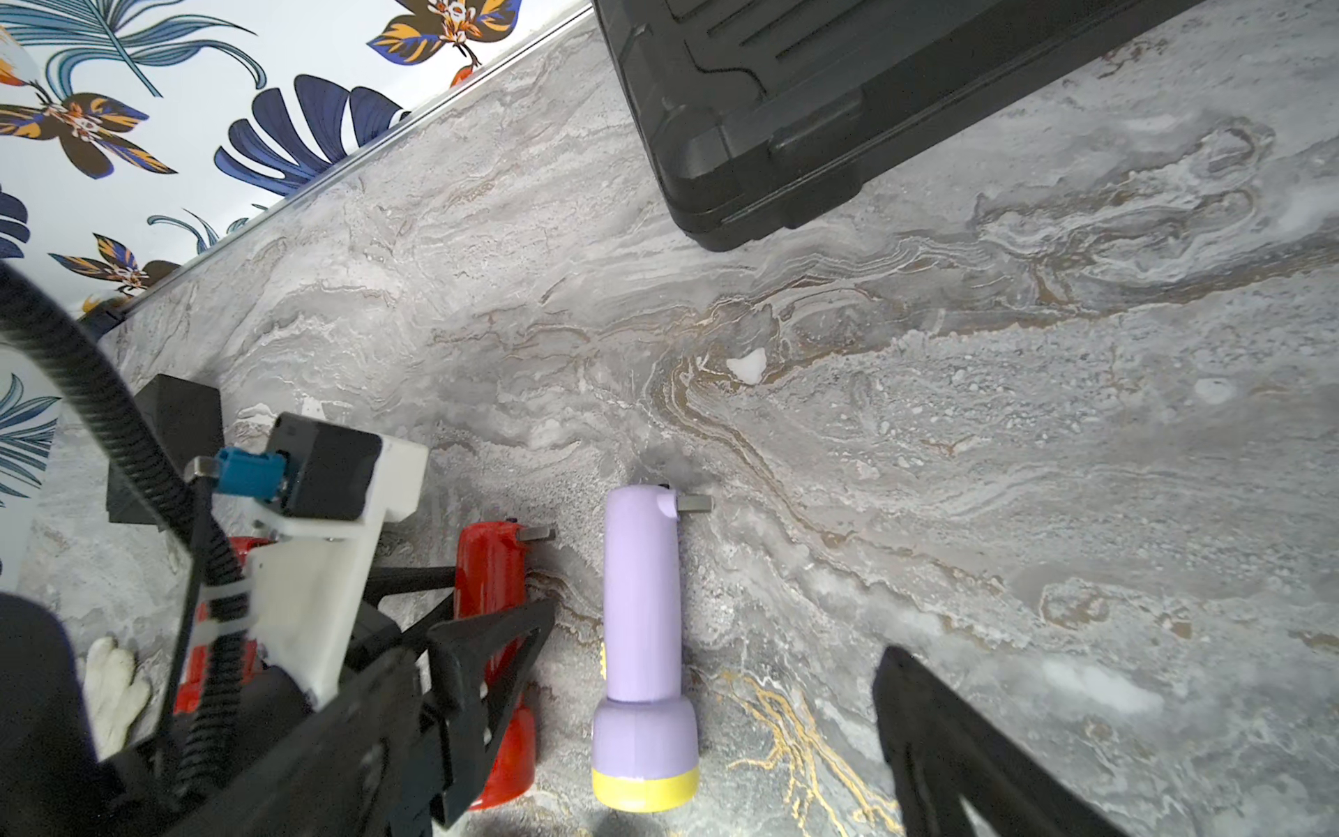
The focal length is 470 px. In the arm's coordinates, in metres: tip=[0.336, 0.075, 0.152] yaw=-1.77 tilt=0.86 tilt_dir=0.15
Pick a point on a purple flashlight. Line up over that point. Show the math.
Purple flashlight: pixel (644, 736)
Going straight down, the gripper lands at: (761, 623)
Gap right in the image ≈ -0.045 m
Gap up in the image ≈ -0.040 m
Image right, in the arm's axes = (cos(yaw), sin(yaw)) = (cos(-1.77), sin(-1.77)) = (-0.198, -0.980)
Image up, in the arm's axes = (-sin(yaw), cos(yaw)) = (0.980, -0.198)
Move = gap right × image right + gap up × image up = -0.045 × (-0.198, -0.980) + (-0.040) × (0.980, -0.198) = (-0.030, 0.052) m
New position = tip + move = (0.336, 0.075) + (-0.030, 0.052) = (0.306, 0.127) m
Length of the move = √((-0.030)² + 0.052²) = 0.060 m
Lined up already (within 0.02 m)? 0.060 ≥ 0.02, so no
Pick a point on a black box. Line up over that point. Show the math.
Black box: pixel (783, 97)
Going straight down, the gripper lands at: (761, 623)
Gap right in the image ≈ 0.035 m
Gap up in the image ≈ 0.197 m
Image right, in the arm's axes = (cos(yaw), sin(yaw)) = (cos(-1.77), sin(-1.77)) = (-0.198, -0.980)
Image up, in the arm's axes = (-sin(yaw), cos(yaw)) = (0.980, -0.198)
Move = gap right × image right + gap up × image up = 0.035 × (-0.198, -0.980) + 0.197 × (0.980, -0.198) = (0.186, -0.073) m
New position = tip + move = (0.336, 0.075) + (0.186, -0.073) = (0.522, 0.002) m
Length of the move = √(0.186² + (-0.073)²) = 0.200 m
Lined up already (within 0.02 m)? 0.200 ≥ 0.02, so no
